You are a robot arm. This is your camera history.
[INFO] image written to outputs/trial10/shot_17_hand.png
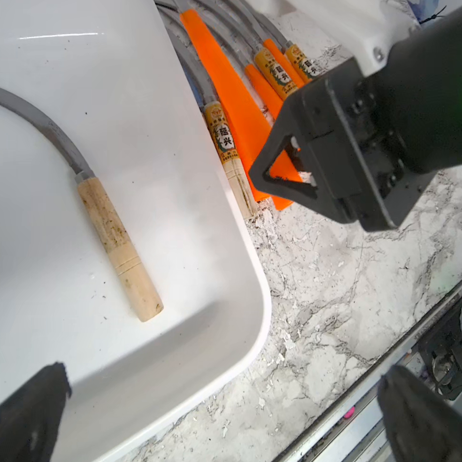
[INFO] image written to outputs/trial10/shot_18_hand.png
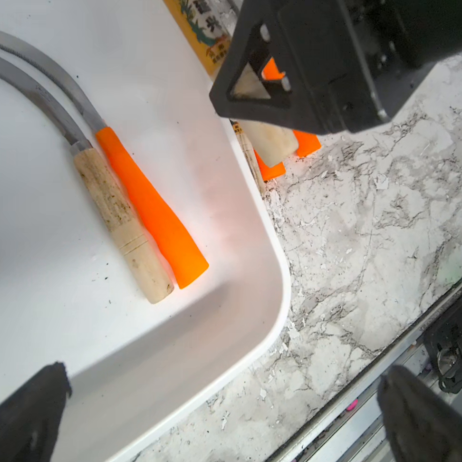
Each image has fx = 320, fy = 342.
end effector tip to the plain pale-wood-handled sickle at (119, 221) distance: 0.181 metres
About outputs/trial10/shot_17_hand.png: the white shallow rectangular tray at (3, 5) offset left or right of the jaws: left 0.189 metres
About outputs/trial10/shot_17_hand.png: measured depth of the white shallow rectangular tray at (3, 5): 0.282 metres
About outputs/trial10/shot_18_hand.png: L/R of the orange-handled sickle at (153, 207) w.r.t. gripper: left
